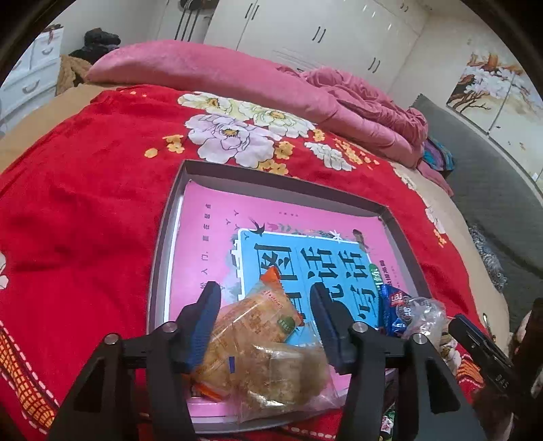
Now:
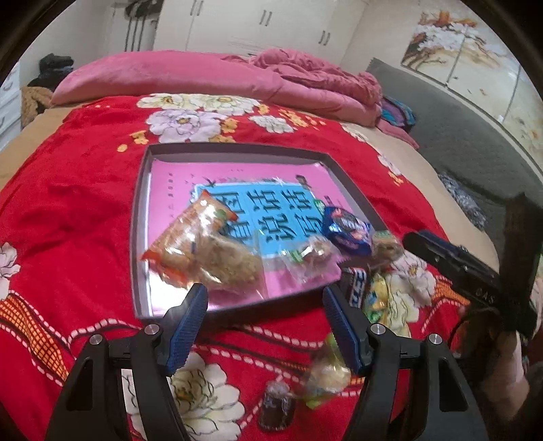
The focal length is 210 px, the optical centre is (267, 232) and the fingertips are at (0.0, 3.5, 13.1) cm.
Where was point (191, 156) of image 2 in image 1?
[237, 185]
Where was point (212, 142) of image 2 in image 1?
[267, 173]
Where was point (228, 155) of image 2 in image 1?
[282, 192]
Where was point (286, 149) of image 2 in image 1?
[346, 194]
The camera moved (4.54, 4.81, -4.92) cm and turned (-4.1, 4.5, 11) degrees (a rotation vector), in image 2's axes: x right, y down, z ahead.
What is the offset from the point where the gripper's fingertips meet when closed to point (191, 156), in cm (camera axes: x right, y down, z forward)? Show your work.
In image 1: (237, 185)
Lens distortion: too large to triangulate
Depth ~ 26.9 cm
Right of the camera ~ -10.7 cm
Down from the camera ~ -10.8 cm
From the fingertips = (right, down, depth) - fingertips = (-10.7, -10.8, 26.9) - (0.0, 3.5, 13.1) = (-10.7, -14.3, 13.8) cm
Between the fingers? no
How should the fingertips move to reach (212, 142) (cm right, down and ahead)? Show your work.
In image 1: (267, 173)
Lens distortion: too large to triangulate
Depth ~ 27.3 cm
Right of the camera ~ -7.8 cm
Down from the camera ~ -12.9 cm
From the fingertips = (right, down, depth) - fingertips = (-7.8, -12.9, 27.3) - (0.0, 3.5, 13.1) = (-7.8, -16.4, 14.2) cm
Between the fingers? no
